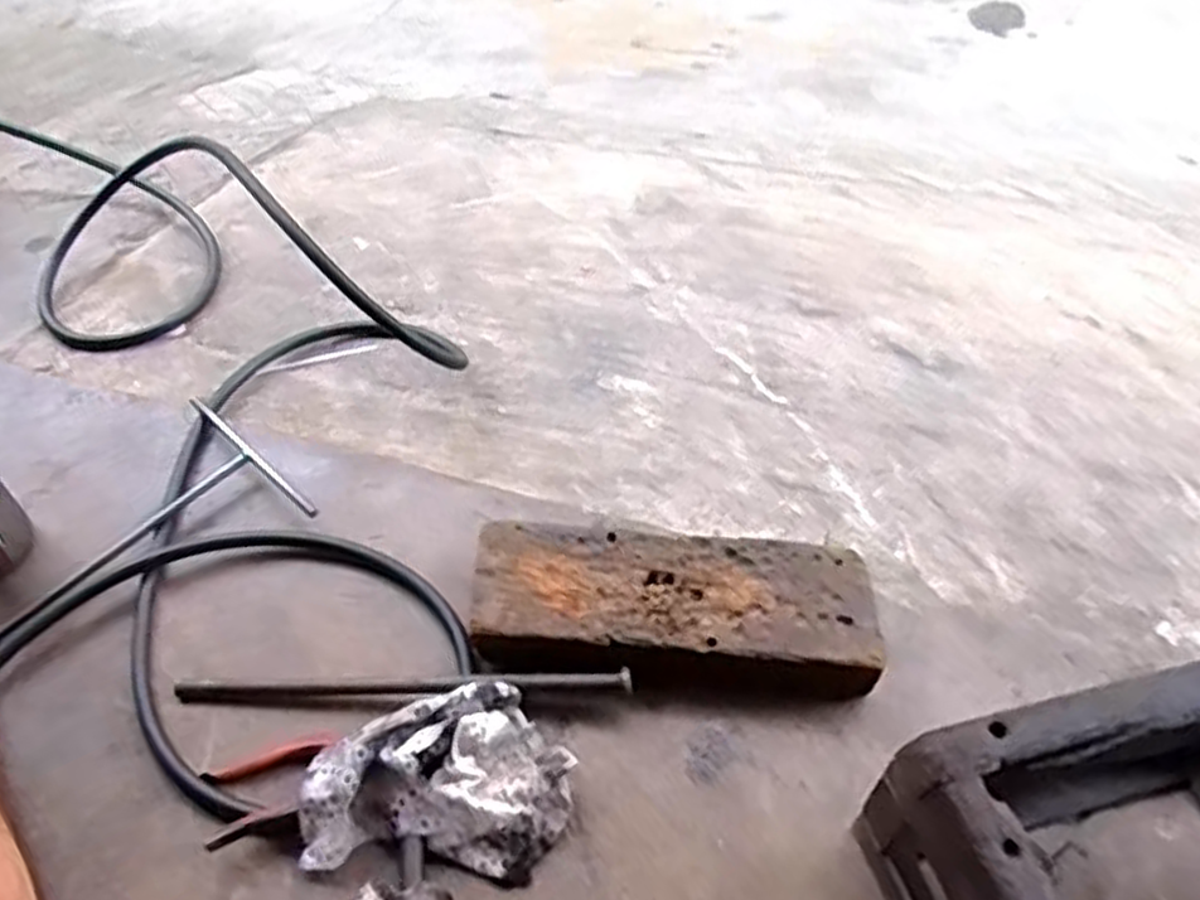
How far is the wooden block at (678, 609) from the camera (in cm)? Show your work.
Edge pixels: (470, 604), (882, 633)
Physical size ≈ 30.8 cm
Apparent size = √((882 - 470)² + (633 - 604)²) = 413 px
Focal length ≈ 950 px
Distance from the camera = focal length · physical size / apparent size = 950 · 30.8 / 413 = 70.8 cm
